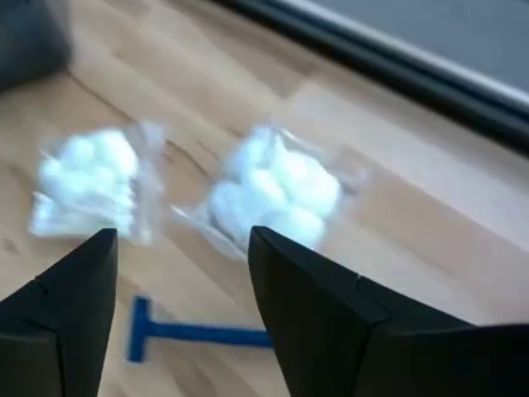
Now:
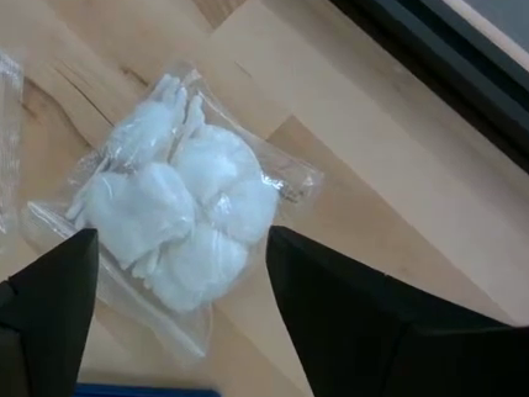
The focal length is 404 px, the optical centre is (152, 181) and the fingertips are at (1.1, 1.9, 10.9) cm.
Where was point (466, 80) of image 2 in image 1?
[467, 108]
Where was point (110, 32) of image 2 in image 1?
[218, 110]
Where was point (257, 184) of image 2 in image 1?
[323, 178]
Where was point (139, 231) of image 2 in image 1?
[247, 211]
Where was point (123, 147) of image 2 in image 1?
[233, 167]
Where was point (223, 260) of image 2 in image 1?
[306, 225]
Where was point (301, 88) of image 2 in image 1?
[350, 127]
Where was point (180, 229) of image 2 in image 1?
[274, 207]
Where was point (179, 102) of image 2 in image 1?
[267, 138]
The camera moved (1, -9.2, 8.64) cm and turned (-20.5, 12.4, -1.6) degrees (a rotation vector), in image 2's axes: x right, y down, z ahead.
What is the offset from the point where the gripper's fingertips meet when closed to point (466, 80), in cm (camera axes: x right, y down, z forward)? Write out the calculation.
Match in image 1: (467, 108)
Lens distortion: small
Corrected for the turn = (467, 108) rotated by (20.5, -12.4, 1.6) degrees = (377, -28)
Shift in y = -28 - 80 = -108 px
Pixels from centre = -28 - 181 = -209 px
Depth = (focal length * move down - pixels from centre * move ahead) / shift = (404 * (-9.2) - (-209) * 8.64) / (-108) = (-3716.8 - (-1805.76)) / (-108) = -1911.04 / (-108) = 17.7 cm
Right of the camera: about 14.0 cm
Down from the camera: about -4.5 cm
Offset = (right, down, depth) - fingertips = (14.0, -4.5, 17.7) - (1.1, 1.9, 10.9) = (12.9, -6.4, 6.8) cm
Between the fingers? no
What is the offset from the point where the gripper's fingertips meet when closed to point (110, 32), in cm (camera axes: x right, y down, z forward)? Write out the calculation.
Match in image 1: (218, 110)
Lens distortion: small
Corrected for the turn = (218, 110) rotated by (20.5, -12.4, 1.6) degrees = (136, -54)
Shift in y = -54 - 32 = -86 px
Pixels from centre = -54 - 181 = -235 px
Depth = (focal length * move down - pixels from centre * move ahead) / shift = (404 * (-9.2) - (-235) * 8.64) / (-86) = (-3716.8 - (-2030.4)) / (-86) = -1686.4 / (-86) = 19.6 cm
Right of the camera = (x - centre x) * depth / focal length = (110 - 152) * 19.6 / 404 = -2.0 cm
Down from the camera = (y - centre y) * depth / focal length = (32 - 181) * 19.6 / 404 = -7.2 cm
Offset = (right, down, depth) - fingertips = (-2.0, -7.2, 19.6) - (1.1, 1.9, 10.9) = (-3.1, -9.1, 8.7) cm
Between the fingers? no
